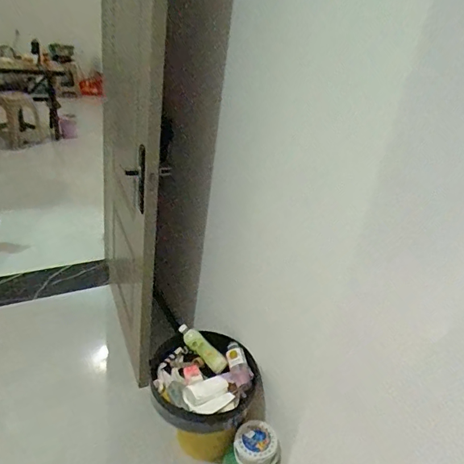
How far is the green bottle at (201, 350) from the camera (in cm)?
136.9
